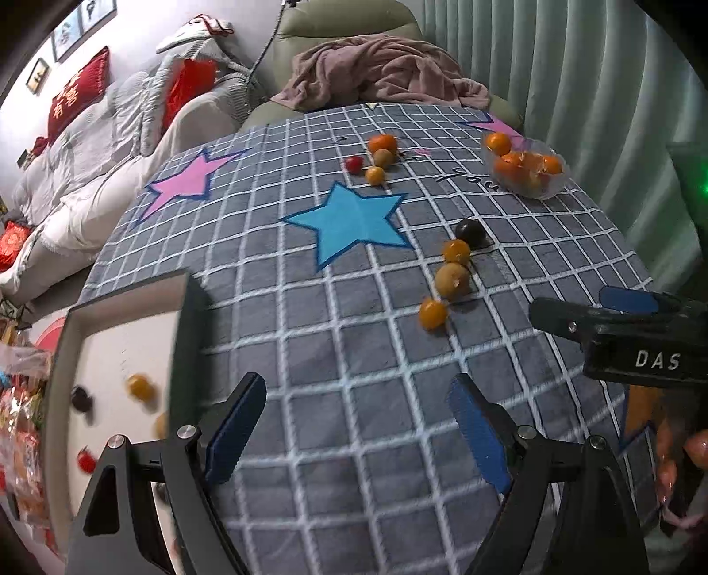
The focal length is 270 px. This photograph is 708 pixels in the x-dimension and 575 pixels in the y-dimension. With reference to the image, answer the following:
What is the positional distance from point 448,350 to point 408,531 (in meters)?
0.120

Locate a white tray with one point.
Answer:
[67,336]

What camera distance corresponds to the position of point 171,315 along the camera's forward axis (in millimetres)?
202

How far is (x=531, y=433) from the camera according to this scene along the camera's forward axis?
0.213 feet

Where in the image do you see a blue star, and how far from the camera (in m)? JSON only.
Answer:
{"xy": [354, 221], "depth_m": 0.252}

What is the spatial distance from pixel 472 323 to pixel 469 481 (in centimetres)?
10.8

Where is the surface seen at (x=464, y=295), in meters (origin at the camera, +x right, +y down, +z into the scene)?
(0.083, -0.005, 0.198)

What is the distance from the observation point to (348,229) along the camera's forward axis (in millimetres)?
246

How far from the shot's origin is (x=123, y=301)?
7.64 inches

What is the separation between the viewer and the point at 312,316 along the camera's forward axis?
0.195m

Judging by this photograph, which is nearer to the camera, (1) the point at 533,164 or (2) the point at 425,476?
(2) the point at 425,476

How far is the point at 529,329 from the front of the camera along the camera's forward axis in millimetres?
175

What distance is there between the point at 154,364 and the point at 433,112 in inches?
23.89

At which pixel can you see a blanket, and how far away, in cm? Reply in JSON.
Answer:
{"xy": [385, 71], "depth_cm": 64.7}

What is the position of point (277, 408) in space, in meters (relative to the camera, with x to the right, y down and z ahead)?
(-0.050, 0.067, 0.159)

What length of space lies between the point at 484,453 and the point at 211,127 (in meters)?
0.982

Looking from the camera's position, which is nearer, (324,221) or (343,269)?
(343,269)

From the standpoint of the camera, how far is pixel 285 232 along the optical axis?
250 millimetres

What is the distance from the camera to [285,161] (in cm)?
34.2

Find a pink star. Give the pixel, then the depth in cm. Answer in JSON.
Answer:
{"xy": [186, 179], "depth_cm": 36.3}

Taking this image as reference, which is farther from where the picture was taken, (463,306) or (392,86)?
(392,86)
